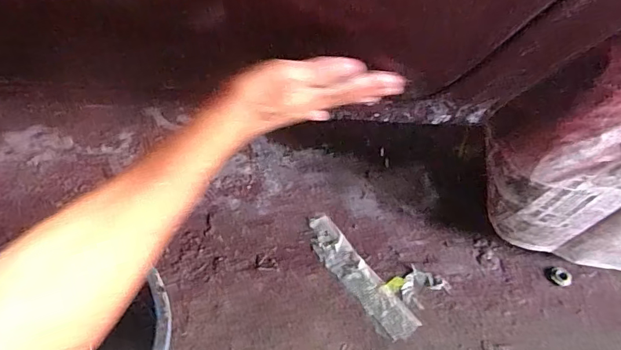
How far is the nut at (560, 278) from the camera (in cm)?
75.2
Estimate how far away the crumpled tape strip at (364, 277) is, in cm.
75.2
